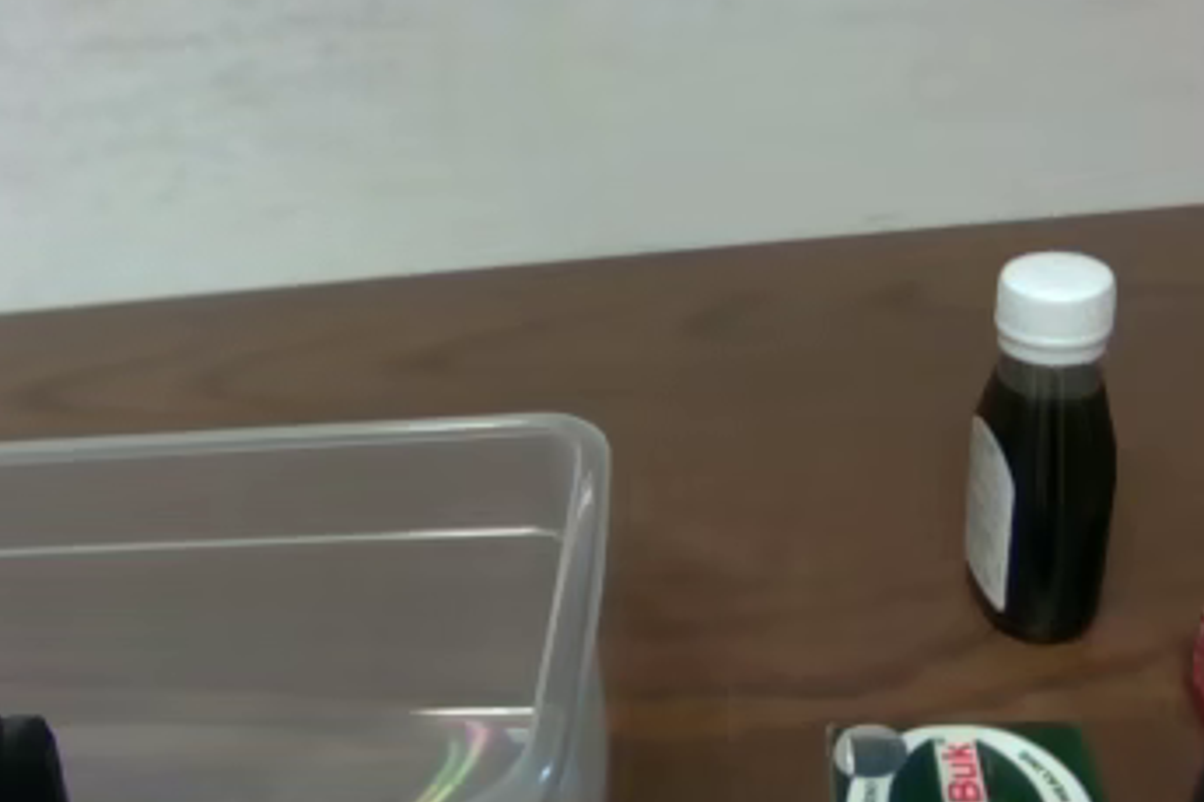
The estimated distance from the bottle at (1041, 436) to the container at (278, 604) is 22.1 cm.
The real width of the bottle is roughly 3.8 cm.
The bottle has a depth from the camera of 30.6 cm.
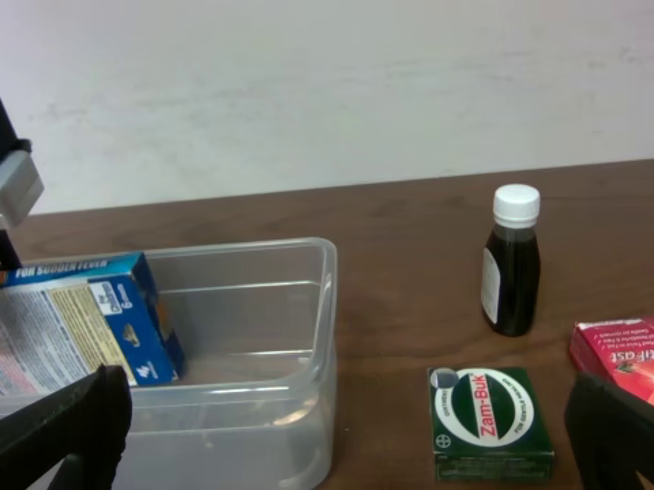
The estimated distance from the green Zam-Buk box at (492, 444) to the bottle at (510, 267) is 12.2 cm.
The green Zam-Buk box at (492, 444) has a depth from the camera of 23.7 cm.
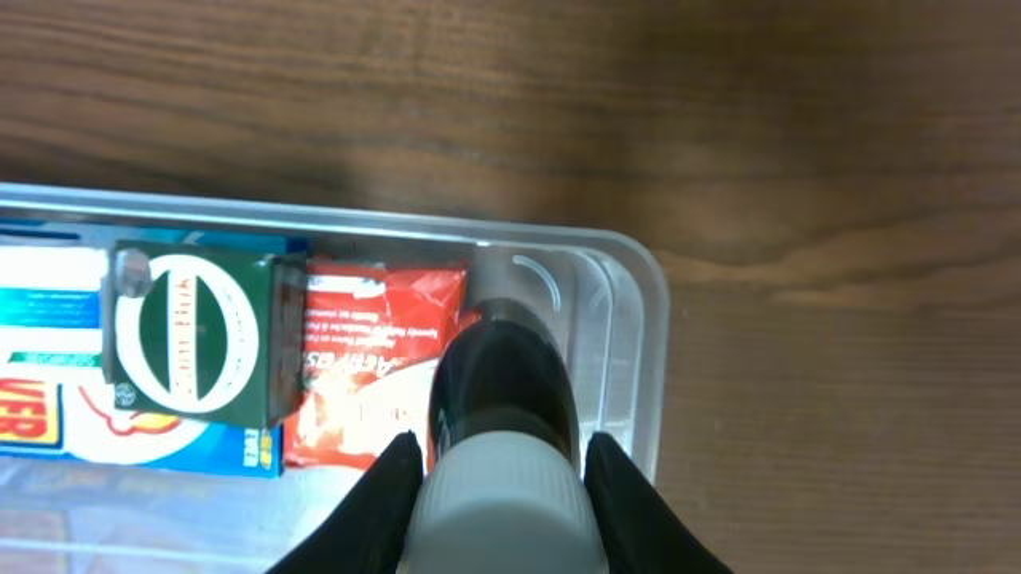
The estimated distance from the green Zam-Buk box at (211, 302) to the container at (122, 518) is 16.2 cm.
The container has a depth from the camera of 25.6 cm.
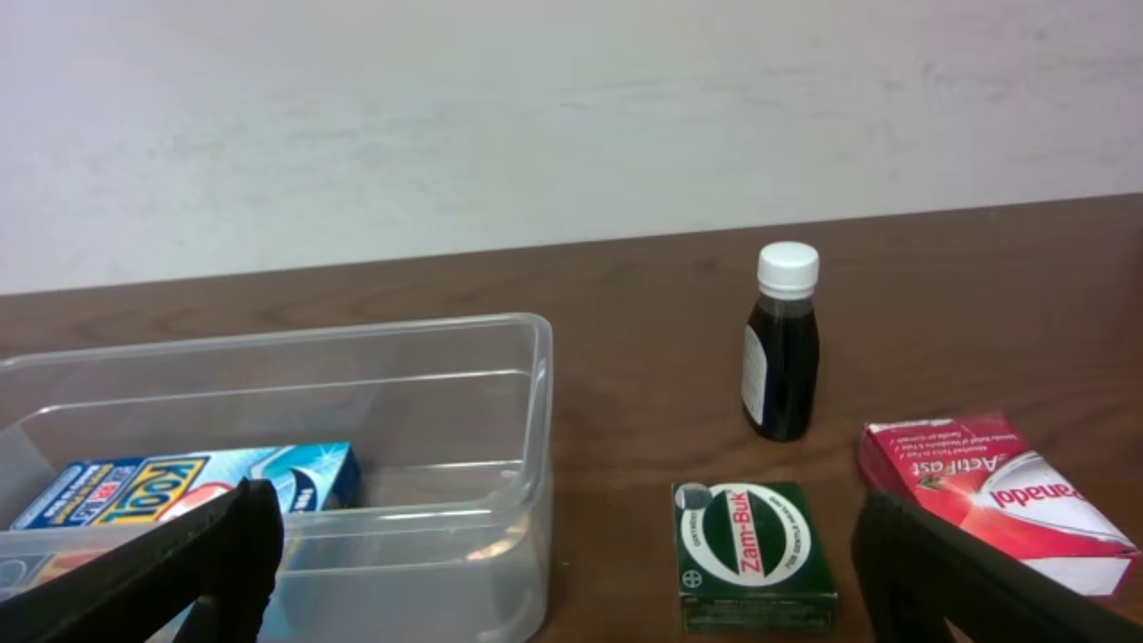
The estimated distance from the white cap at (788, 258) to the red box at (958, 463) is 12.3 cm.
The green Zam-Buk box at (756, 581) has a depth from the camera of 23.8 cm.
